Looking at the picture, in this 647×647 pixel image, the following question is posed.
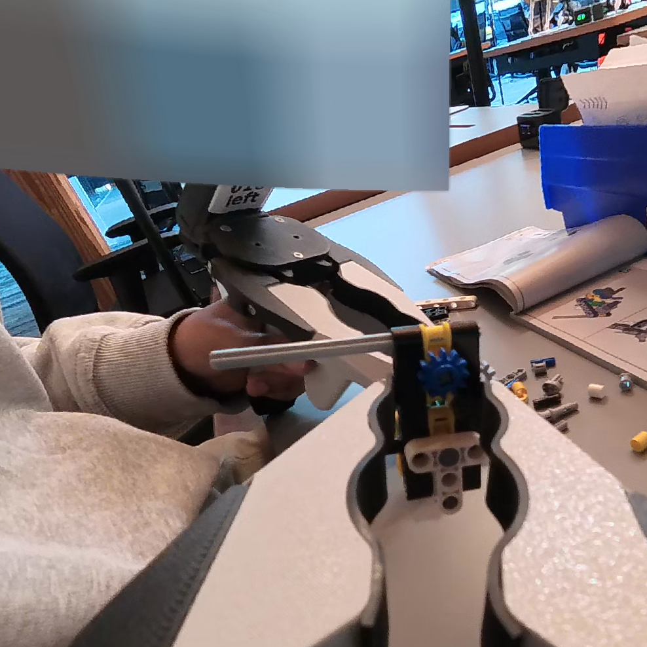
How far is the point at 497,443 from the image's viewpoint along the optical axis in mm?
99

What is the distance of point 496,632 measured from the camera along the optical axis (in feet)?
0.212

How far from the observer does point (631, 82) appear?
35.2 cm

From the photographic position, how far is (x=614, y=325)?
32.4cm

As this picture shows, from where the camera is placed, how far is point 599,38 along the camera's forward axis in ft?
7.830

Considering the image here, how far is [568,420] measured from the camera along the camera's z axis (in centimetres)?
26.3

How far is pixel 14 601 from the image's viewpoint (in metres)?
0.176

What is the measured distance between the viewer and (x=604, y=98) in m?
0.390

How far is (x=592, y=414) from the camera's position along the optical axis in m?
0.259
